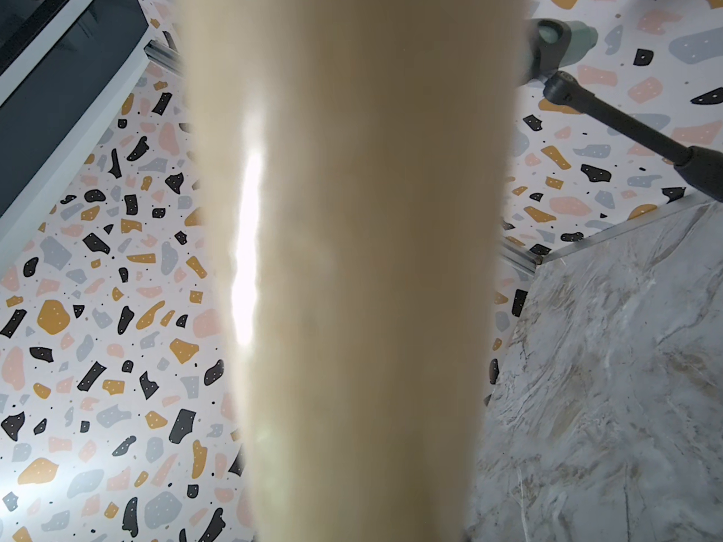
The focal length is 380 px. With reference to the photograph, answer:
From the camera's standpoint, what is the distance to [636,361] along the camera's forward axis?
1.390 ft

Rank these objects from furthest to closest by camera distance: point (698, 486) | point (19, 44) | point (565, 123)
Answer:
point (19, 44), point (565, 123), point (698, 486)

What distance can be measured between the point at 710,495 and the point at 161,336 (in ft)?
2.624

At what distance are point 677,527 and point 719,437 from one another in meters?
0.076

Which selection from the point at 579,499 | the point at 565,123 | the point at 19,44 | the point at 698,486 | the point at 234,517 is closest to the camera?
the point at 698,486

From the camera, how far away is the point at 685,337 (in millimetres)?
378

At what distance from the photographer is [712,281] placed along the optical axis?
0.378 m

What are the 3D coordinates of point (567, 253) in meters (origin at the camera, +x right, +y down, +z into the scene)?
(0.379, -0.033, 0.692)

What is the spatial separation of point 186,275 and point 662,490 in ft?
2.544

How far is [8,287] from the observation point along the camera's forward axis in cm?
74.2

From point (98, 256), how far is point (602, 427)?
35.07 inches

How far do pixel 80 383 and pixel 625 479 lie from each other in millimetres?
856

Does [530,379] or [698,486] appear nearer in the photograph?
[698,486]

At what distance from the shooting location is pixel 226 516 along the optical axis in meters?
0.698

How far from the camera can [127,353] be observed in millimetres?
735

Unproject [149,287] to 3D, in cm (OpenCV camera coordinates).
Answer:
(-42.8, 2.8, 76.0)

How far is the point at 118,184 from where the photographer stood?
788mm

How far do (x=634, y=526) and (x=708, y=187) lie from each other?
0.917ft

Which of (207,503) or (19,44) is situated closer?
(207,503)

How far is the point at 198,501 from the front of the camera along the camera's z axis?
69.8cm

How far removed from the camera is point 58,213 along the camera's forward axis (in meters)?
0.772

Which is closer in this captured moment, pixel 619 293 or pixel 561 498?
pixel 561 498

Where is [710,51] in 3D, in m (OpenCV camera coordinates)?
(0.327, -0.193, 0.342)
